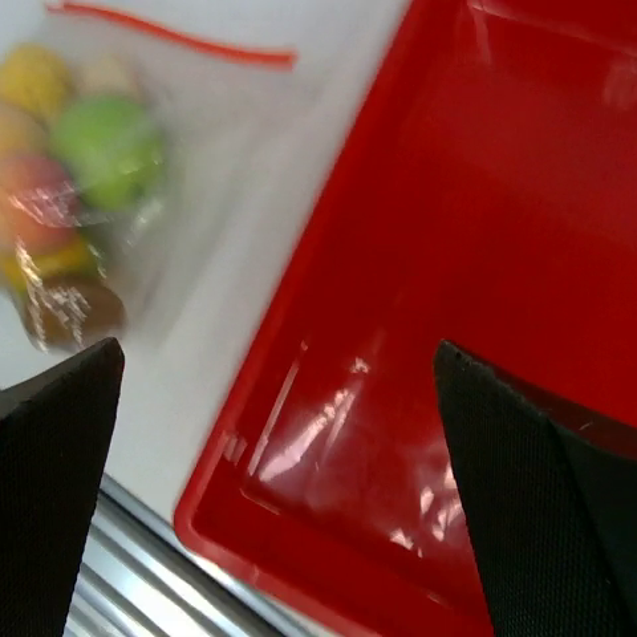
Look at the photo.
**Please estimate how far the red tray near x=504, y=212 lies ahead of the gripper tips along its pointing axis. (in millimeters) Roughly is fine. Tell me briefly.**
I'd say 208mm.

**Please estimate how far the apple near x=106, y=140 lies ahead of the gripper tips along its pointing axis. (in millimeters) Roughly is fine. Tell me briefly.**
I'd say 264mm.

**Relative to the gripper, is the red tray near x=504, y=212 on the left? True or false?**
False

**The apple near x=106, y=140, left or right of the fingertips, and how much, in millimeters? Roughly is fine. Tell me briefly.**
Approximately 124mm left.

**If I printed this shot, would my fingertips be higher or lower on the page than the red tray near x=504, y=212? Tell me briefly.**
In the shot, the fingertips appear lower than the red tray near x=504, y=212.

